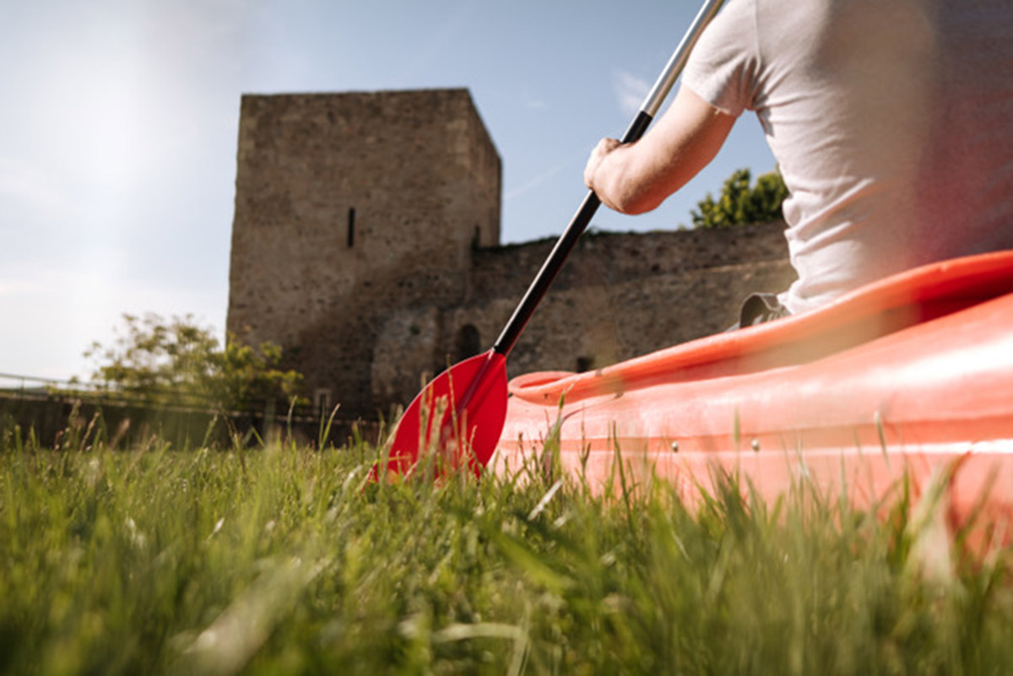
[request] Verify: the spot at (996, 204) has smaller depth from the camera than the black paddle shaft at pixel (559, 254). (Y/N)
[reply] Y
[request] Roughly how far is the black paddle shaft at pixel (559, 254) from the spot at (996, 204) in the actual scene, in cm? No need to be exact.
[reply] 104 cm
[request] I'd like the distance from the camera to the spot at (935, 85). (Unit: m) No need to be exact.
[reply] 1.48 m
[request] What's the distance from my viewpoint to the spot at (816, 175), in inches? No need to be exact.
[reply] 62 in
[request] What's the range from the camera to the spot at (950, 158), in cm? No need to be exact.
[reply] 148 cm
